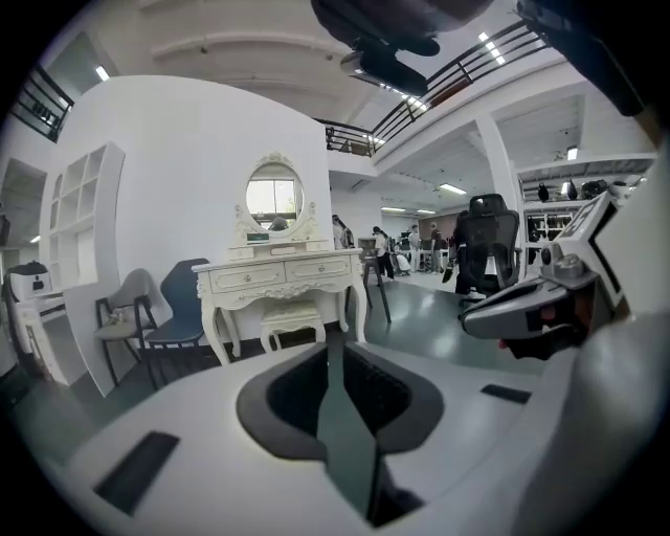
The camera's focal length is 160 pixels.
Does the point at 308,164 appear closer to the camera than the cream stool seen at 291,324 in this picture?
no

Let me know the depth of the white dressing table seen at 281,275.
77.2 centimeters

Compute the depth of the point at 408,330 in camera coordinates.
118.0 centimeters

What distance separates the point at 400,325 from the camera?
128.1 centimeters

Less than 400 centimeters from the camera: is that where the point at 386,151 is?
yes

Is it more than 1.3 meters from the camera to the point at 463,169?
yes

